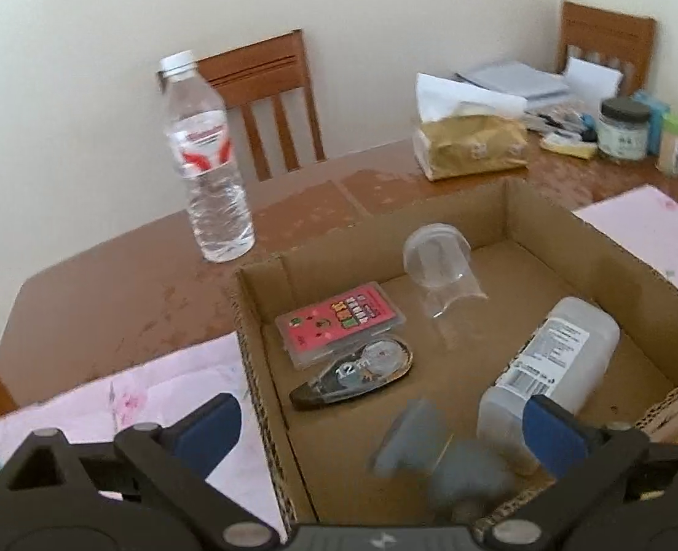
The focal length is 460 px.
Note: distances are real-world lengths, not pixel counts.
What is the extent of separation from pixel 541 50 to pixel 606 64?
0.929 feet

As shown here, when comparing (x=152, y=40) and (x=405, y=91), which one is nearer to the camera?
(x=152, y=40)

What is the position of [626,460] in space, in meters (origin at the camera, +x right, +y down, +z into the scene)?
(0.055, 0.036, 0.071)

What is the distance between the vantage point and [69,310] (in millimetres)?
473

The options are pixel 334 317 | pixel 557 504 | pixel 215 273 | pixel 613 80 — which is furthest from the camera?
pixel 613 80

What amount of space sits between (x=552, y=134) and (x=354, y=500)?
1.872ft

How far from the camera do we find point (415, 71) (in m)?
1.28

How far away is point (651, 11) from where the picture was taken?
3.016 feet

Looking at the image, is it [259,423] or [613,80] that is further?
[613,80]

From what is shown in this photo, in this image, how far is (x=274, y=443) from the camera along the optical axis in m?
0.21

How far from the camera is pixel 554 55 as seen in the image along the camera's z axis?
1386mm

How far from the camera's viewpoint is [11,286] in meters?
1.16

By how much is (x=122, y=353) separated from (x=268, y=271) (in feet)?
0.58

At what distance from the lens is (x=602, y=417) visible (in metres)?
0.24

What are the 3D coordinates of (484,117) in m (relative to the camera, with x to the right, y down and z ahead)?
(0.176, -0.197, 0.523)

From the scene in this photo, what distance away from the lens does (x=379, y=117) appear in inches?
52.17

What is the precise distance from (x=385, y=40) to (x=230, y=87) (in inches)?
18.52

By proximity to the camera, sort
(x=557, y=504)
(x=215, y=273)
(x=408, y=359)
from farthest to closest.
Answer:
(x=215, y=273), (x=408, y=359), (x=557, y=504)

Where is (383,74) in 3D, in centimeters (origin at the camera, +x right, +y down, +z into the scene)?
(12.1, -59.6, 125.7)

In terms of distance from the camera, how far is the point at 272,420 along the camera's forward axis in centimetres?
23.6

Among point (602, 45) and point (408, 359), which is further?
point (602, 45)

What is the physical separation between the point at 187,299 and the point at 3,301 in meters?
1.17

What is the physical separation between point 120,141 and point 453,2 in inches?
41.05
